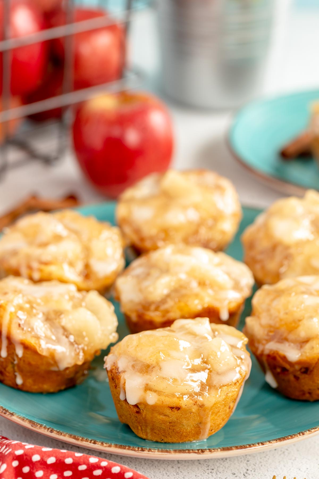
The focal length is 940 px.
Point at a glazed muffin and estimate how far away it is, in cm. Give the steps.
Pixel: (178, 380)
Endpoints: (114, 401), (248, 355)
Span in the image = √((248 - 114)² + (401 - 355)²) = 142 px
Physical span ≈ 7.1 cm
Distance from the camera = focal length × physical span / span in the image = 940 × 7.1 / 142 = 47.0 cm
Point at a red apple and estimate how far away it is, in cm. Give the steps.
Pixel: (122, 140)
Endpoints: (83, 169), (164, 106)
Span in the image = √((164 - 83)² + (169 - 106)²) = 103 px
Physical span ≈ 7.7 cm
Distance from the camera = focal length × physical span / span in the image = 940 × 7.7 / 103 = 70.3 cm
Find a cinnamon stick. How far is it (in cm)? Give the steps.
Pixel: (298, 146)
Endpoints: (282, 158), (313, 134)
Span in the image = √((313 - 282)² + (158 - 134)²) = 39 px
Physical span ≈ 3.1 cm
Distance from the camera = focal length × physical span / span in the image = 940 × 3.1 / 39 = 74.7 cm
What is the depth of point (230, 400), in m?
0.48
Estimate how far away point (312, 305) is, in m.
0.49
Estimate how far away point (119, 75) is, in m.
0.79
